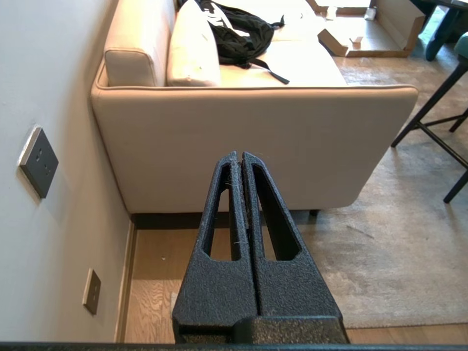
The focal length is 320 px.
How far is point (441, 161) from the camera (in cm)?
155.5
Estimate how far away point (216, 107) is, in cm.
79.4
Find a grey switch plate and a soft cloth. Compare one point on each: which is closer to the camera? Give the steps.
Grey switch plate: pixel (93, 283), depth ≈ 76.7 cm
Soft cloth: pixel (193, 71), depth ≈ 86.2 cm
Depths: 76.7 < 86.2
Closer: grey switch plate
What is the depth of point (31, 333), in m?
0.486
